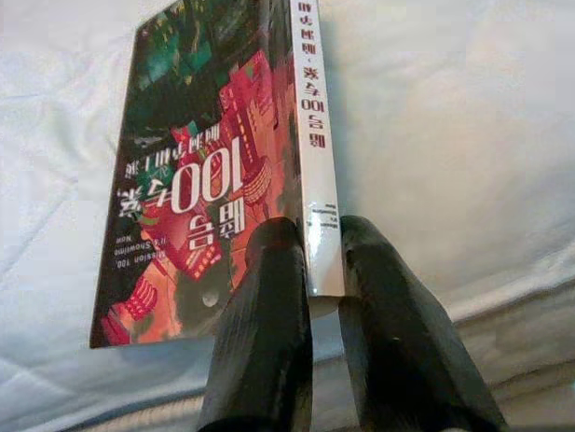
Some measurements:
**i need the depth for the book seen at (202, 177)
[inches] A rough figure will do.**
It's 8 inches away.

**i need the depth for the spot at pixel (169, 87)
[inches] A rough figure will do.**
It's 9 inches away.

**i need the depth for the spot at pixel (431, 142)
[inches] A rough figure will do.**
It's 8 inches away.

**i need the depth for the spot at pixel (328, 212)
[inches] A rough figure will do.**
It's 4 inches away.

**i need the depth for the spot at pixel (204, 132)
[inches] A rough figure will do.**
It's 8 inches away.

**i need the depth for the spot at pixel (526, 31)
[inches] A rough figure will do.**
It's 9 inches away.

